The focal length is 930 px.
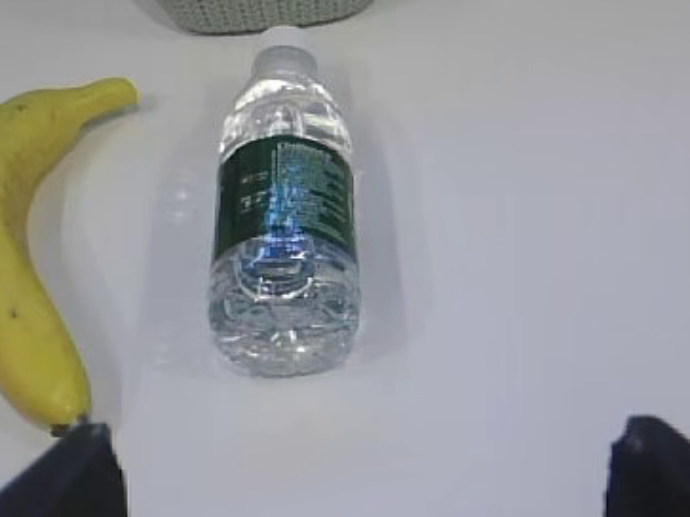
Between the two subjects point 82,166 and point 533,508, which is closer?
point 533,508

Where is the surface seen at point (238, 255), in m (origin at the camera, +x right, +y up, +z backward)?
(-0.039, 0.001, -0.342)

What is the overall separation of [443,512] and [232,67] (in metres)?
0.276

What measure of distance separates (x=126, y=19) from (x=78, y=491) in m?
0.480

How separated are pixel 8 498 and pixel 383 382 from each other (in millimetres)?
291

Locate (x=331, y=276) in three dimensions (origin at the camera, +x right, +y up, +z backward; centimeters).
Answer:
(-0.5, -0.7, -34.5)

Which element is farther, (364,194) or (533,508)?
(364,194)

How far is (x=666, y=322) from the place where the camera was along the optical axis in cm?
38.7

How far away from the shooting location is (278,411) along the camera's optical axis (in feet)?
1.234

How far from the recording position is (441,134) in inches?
18.34

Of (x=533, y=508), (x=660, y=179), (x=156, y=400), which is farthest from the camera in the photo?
(x=660, y=179)

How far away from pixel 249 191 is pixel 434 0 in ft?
0.740

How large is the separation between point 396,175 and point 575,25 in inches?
5.74

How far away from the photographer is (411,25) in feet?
1.706

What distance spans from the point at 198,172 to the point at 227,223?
111 millimetres

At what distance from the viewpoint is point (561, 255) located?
0.413 m

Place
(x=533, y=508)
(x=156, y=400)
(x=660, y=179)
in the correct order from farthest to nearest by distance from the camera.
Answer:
(x=660, y=179)
(x=156, y=400)
(x=533, y=508)

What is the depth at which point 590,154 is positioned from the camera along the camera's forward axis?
44.9cm

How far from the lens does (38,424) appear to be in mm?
365

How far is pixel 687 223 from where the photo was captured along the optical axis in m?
0.419

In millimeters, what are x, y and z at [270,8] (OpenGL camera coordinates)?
(-40, 136, -508)

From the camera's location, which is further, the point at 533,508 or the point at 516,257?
the point at 516,257

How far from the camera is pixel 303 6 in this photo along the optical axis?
510mm
